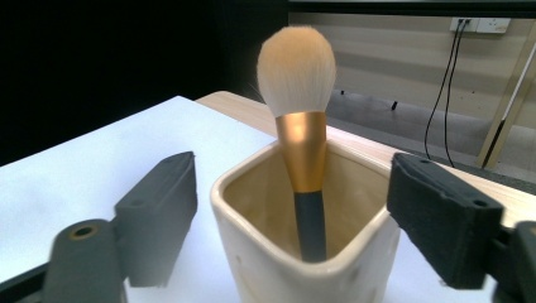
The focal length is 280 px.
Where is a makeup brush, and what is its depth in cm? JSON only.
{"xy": [296, 70], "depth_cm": 14.6}
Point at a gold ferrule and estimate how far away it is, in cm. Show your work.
Position in the image: (300, 125)
Edge pixels: (300, 112), (300, 192)
Size in the image = 192 - 112 = 80 px
Actual size ≈ 4.5 cm
Distance from the camera = focal length · actual size / size in the image = 280 · 4.5 / 80 = 15.8 cm
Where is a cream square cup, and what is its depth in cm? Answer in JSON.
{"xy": [252, 196], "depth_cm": 17.0}
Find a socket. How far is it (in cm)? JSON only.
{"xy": [472, 27], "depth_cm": 99.9}
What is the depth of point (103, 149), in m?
0.408
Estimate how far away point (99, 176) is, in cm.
35.2
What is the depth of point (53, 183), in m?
0.349
